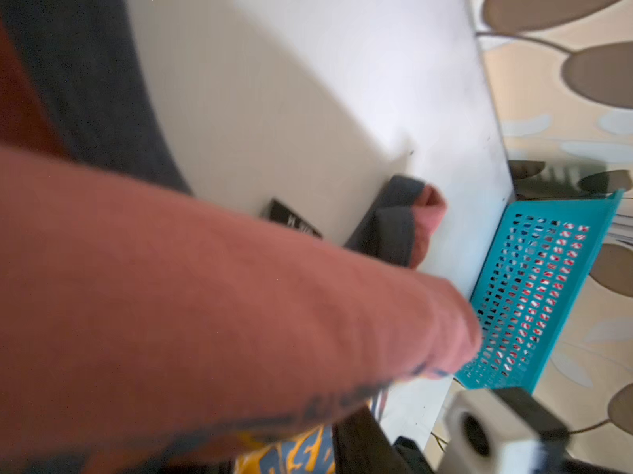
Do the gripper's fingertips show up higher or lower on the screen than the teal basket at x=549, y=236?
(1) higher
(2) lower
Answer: 2
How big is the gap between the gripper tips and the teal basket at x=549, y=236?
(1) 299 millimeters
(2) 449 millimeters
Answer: 2
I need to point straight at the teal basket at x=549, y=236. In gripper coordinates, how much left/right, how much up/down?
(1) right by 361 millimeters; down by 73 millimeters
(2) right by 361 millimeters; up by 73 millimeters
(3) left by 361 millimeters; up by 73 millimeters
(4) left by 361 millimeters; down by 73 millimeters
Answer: 1
